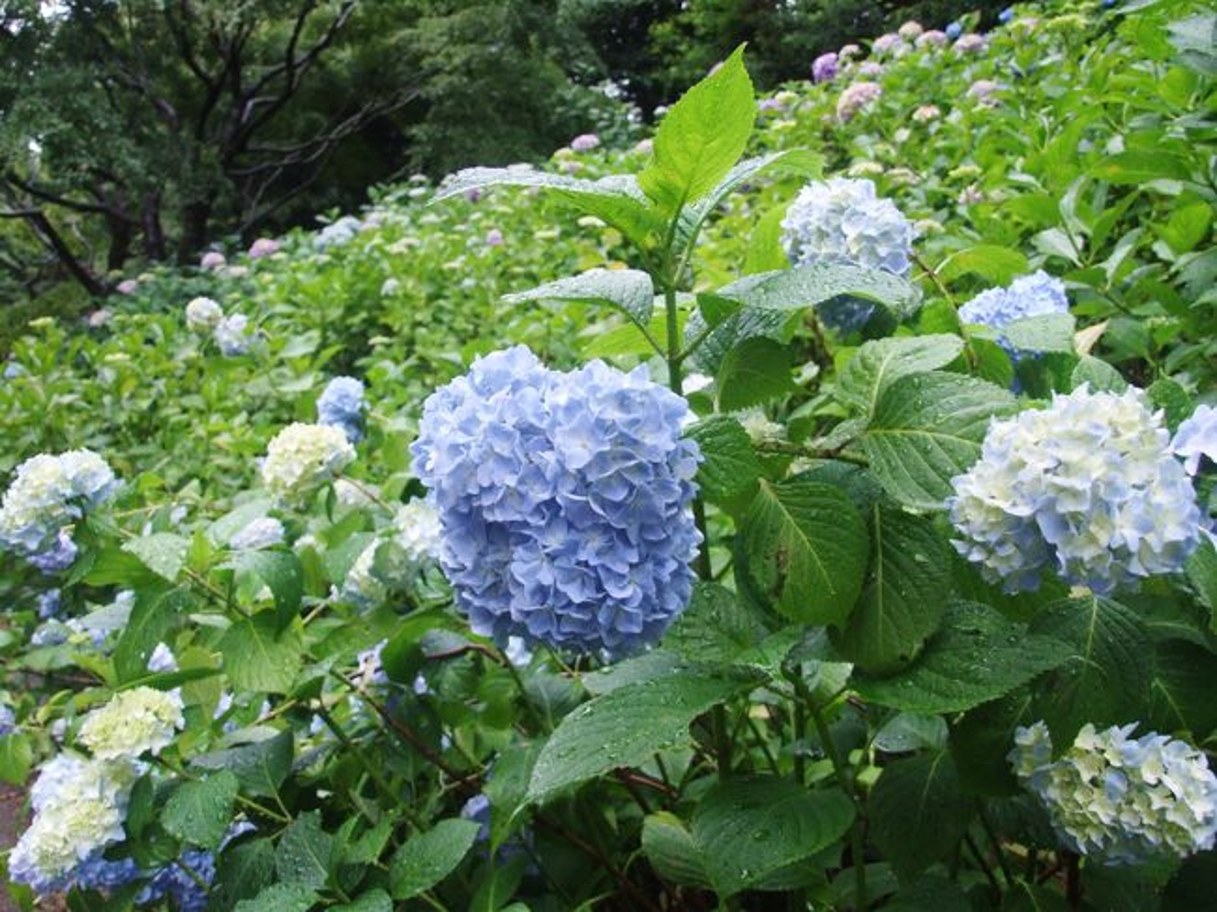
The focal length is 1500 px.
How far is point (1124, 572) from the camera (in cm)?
85.7
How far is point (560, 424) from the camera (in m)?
0.914
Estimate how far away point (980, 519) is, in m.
0.887
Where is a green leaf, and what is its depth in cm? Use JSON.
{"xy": [624, 729], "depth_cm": 89.2}
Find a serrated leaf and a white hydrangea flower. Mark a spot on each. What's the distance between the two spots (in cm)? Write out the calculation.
Serrated leaf: at (968, 663), depth ≈ 89.9 cm
White hydrangea flower: at (1077, 497), depth ≈ 85.5 cm
Offset across the image ≈ 11.3 cm
Depth offset = 89.9 - 85.5 = 4.4 cm
Distance = sqrt(offset across the image^2 + depth offset^2) = sqrt(11.3^2 + 4.4^2) = 12.1 cm
